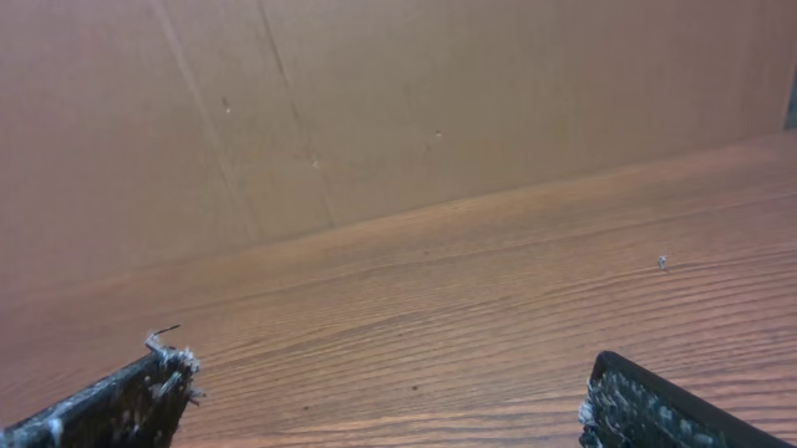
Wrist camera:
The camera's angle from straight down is 65 deg.
